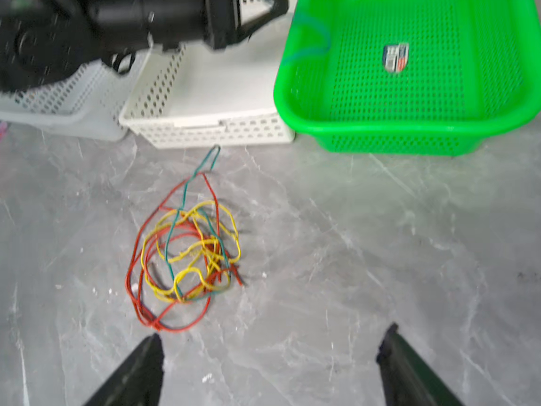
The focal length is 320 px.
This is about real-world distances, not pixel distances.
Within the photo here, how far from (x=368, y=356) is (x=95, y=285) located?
0.344 m

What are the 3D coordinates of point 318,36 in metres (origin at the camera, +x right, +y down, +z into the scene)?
(0.067, -0.216, 0.423)

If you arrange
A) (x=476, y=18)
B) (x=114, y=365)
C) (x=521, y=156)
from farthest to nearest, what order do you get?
(x=476, y=18) > (x=114, y=365) > (x=521, y=156)

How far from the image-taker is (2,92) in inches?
8.71

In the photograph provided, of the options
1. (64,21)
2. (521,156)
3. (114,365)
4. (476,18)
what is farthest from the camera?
(476,18)

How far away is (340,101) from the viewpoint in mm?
427

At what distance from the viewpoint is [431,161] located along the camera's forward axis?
0.365 m

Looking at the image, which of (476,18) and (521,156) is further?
(476,18)

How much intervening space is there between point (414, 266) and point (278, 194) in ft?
0.552

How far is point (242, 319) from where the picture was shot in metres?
0.355

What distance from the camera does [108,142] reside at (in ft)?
1.771

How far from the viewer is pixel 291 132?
0.412 meters

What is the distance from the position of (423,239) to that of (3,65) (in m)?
0.391

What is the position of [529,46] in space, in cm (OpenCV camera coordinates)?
(23.7, -13.5, 28.4)

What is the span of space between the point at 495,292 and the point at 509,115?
0.488ft

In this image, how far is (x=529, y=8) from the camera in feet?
0.983

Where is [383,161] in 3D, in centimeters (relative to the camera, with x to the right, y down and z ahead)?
(13.6, -4.8, 38.1)

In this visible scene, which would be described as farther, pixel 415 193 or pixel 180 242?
pixel 180 242

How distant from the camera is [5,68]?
21.5cm

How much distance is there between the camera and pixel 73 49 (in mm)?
239

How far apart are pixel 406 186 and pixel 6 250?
595 mm

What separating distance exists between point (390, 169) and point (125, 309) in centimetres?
35.9

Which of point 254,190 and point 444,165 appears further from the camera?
point 254,190
